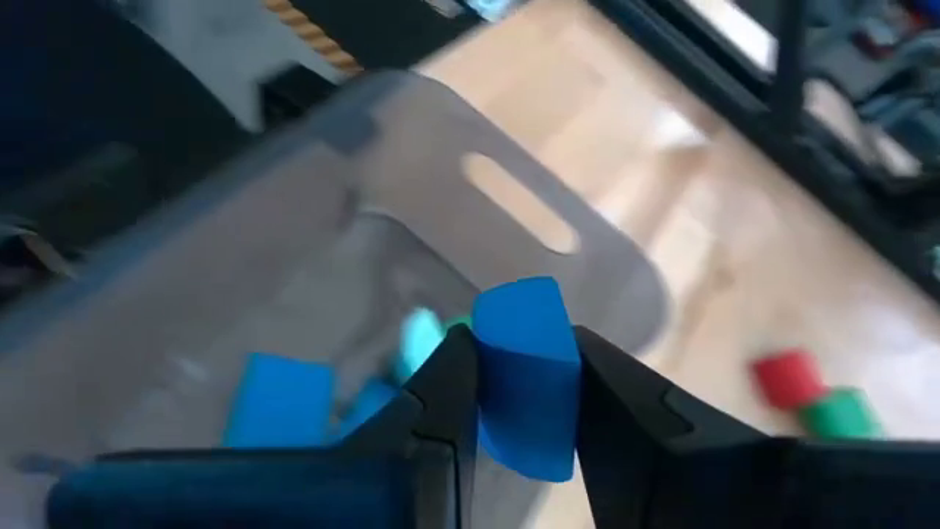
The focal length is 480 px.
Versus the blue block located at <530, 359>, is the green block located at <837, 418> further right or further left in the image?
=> right
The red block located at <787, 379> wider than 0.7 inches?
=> yes
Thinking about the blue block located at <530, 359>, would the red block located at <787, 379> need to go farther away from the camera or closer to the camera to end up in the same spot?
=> closer
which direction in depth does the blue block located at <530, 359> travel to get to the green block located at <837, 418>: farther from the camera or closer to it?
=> farther
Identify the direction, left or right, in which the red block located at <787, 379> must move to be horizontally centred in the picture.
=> left
